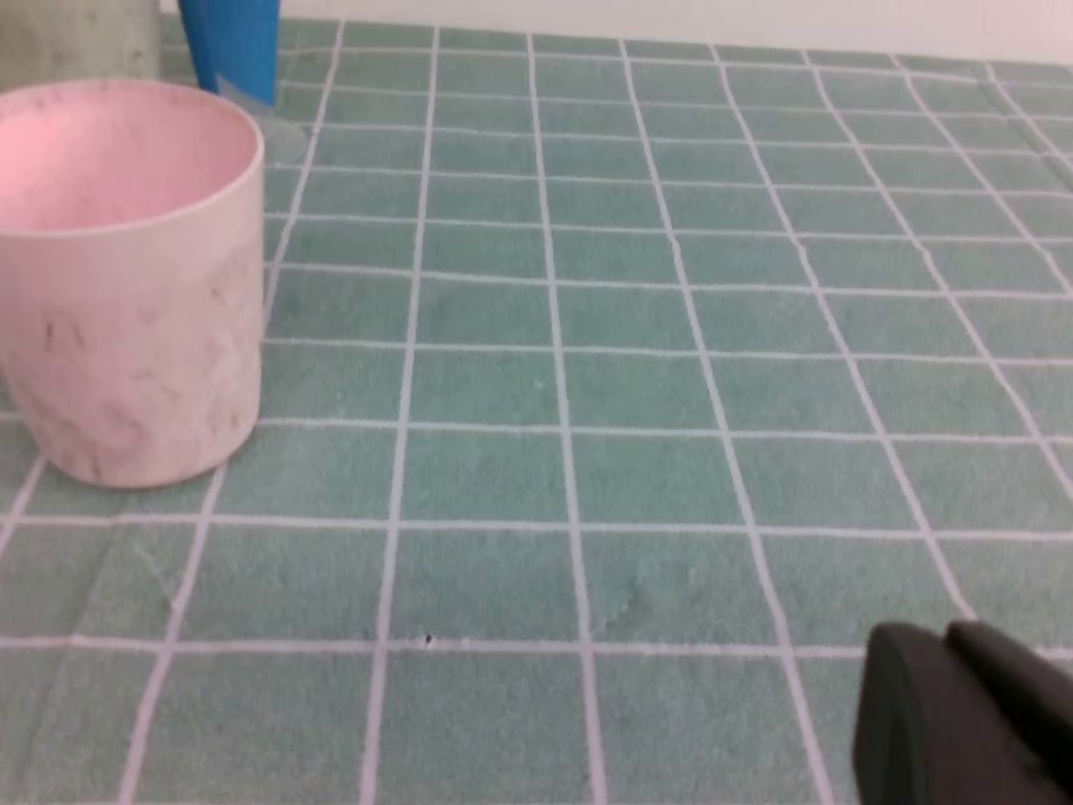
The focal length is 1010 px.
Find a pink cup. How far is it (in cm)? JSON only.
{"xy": [126, 277], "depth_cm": 22.1}
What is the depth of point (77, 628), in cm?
24.0
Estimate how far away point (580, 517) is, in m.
0.279
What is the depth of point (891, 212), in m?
0.430
